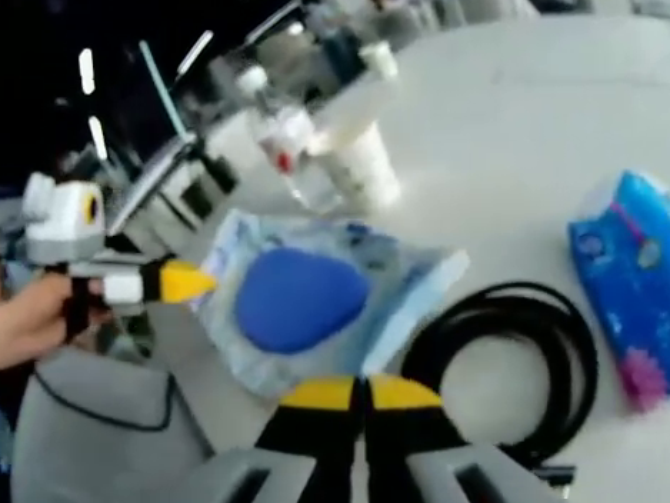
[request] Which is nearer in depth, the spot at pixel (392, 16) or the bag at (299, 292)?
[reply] Going with the bag at (299, 292).
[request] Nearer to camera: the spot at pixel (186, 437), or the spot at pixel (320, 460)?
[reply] I'd say the spot at pixel (320, 460).
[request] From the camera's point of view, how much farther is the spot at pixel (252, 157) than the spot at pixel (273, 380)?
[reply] Estimated 178.8cm.
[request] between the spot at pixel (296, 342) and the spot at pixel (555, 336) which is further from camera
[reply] My answer is the spot at pixel (296, 342).
